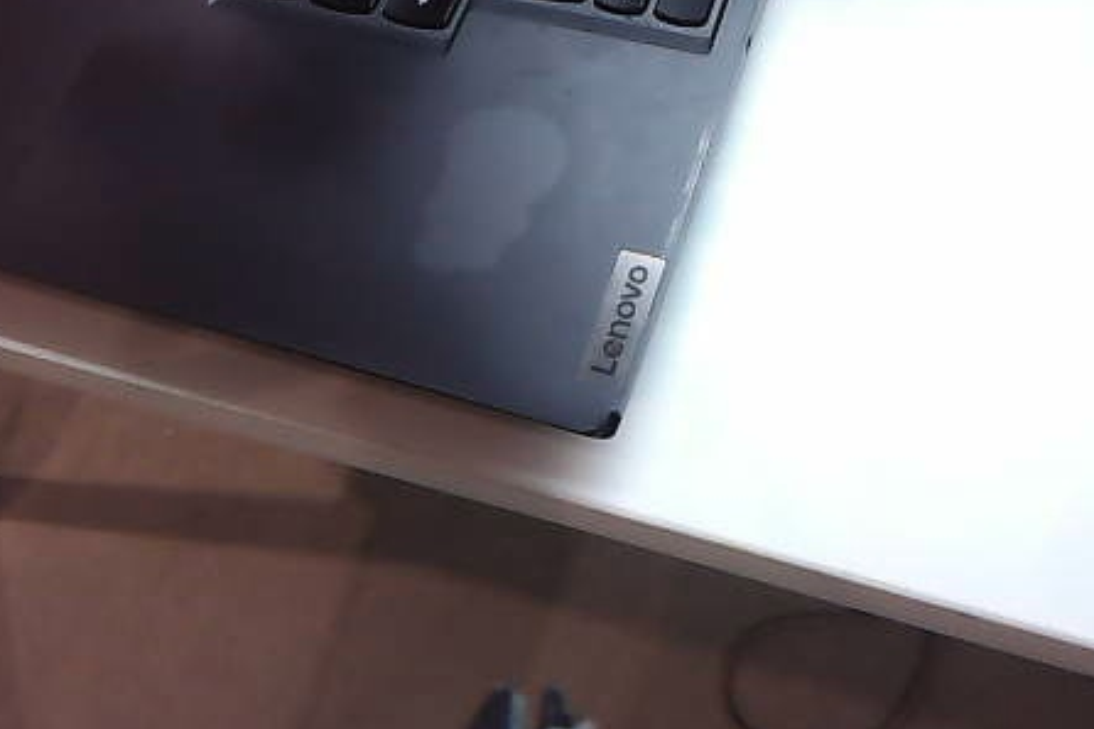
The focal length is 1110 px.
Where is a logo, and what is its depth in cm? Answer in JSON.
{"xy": [636, 276], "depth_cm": 24.0}
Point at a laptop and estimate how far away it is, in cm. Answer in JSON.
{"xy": [293, 11], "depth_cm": 28.5}
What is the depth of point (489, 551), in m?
0.981
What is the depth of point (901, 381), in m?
0.242
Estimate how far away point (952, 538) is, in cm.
22.6
